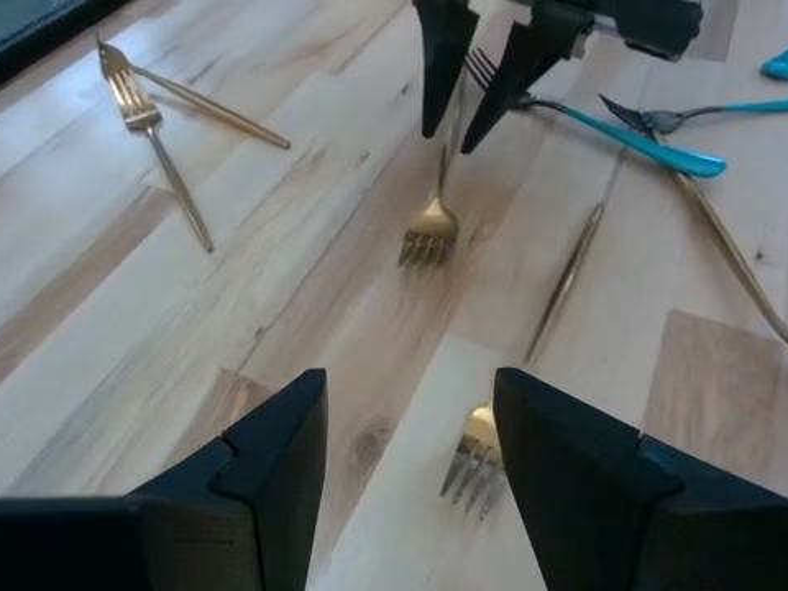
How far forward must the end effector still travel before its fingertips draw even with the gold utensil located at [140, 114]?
Still 30.3 cm.
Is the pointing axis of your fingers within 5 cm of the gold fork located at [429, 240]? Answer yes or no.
yes
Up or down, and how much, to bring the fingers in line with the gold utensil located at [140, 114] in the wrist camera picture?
Nudge it 5.2 cm up.
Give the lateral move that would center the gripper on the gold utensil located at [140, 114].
That's 17.0 cm left.
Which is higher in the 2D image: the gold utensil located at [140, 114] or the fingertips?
The gold utensil located at [140, 114] is higher in the 2D image.
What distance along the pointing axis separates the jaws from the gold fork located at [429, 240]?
Something like 18.1 cm.
